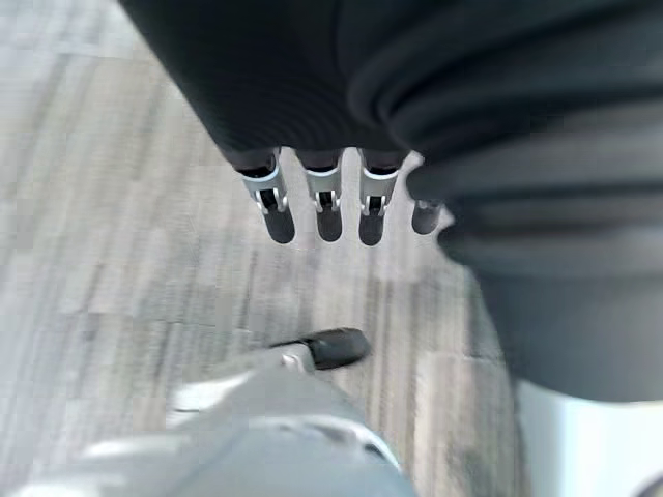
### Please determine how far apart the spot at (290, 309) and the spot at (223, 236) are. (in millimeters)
around 186 millimeters

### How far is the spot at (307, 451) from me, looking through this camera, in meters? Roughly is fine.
around 0.13 meters

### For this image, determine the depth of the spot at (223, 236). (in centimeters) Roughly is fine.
around 58 centimeters

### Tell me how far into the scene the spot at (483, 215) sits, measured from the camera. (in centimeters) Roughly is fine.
around 6 centimeters

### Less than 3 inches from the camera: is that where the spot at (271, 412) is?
no

